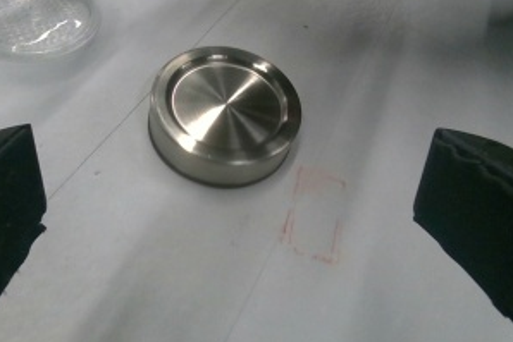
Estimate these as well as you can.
Camera-wise, the lid or the jar, which is closer? -> lid
Would the faint red rectangle make it through a 3.9 cm-wide passage? (yes/no) -> Yes.
